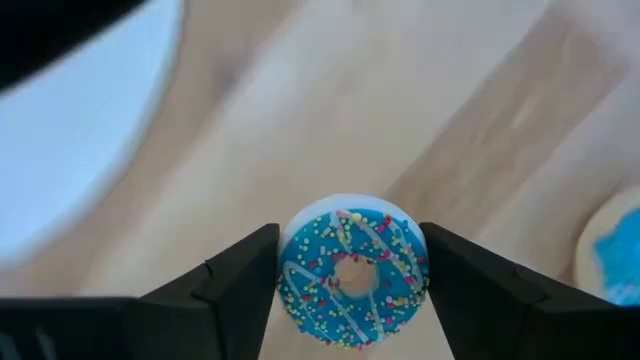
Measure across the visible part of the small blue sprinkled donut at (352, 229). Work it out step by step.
Physical size ≈ 4.2 cm
Edge pixels: (278, 267), (428, 275)
Size in the image = √((428 − 278)² + (275 − 267)²) = 150 px
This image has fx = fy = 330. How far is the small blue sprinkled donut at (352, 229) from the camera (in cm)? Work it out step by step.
Depth = focal length × physical size ÷ size in the image = 330 × 4.2 ÷ 150 = 9.2 cm
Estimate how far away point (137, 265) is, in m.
0.169
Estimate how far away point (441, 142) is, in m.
0.149
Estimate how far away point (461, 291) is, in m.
0.079
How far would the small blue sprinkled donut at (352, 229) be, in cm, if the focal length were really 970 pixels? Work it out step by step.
Depth = focal length × physical size ÷ size in the image = 970 × 4.2 ÷ 150 = 27.2 cm
